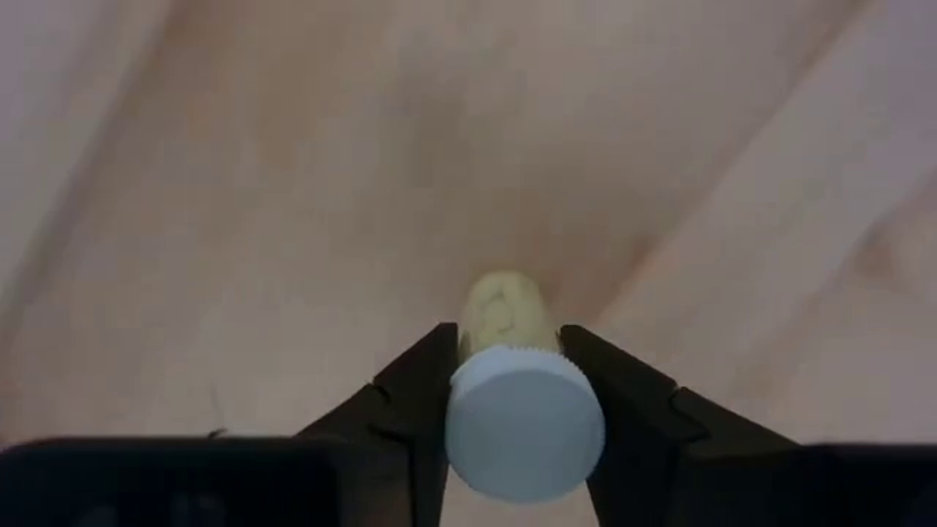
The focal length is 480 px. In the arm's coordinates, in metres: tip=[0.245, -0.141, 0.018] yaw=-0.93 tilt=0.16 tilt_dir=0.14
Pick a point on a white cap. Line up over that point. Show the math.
White cap: at (524, 422)
Where the gripper would land: (516, 350)
Offset right in the image ≈ -0.003 m
Offset up in the image ≈ -0.001 m
Image right, in the arm's axes = (cos(yaw), sin(yaw)) = (cos(-0.93), sin(-0.93)) = (0.598, -0.802)
Image up, in the arm's axes = (-sin(yaw), cos(yaw)) = (0.802, 0.598)
Move = offset right · image right + offset up · image up = -0.003 · (0.598, -0.802) + (-0.001) · (0.802, 0.598) = (-0.003, 0.002) m
New position = tip + move = (0.245, -0.141) + (-0.003, 0.002) = (0.242, -0.139) m
Distance to move = √((-0.003)² + 0.002²) = 0.004 m
Lined up already (within 0.02 m)? 0.004 < 0.02, so yes
